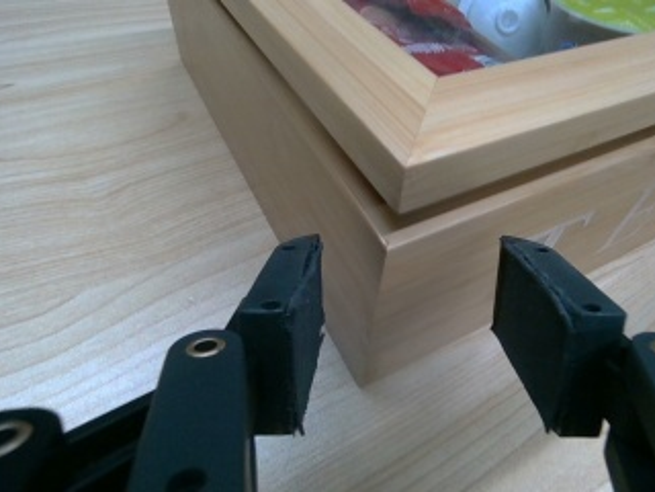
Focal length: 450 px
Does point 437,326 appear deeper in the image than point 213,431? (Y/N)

Y.

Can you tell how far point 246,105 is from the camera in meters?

0.16 m.

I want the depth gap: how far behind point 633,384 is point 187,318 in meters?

0.10 m.

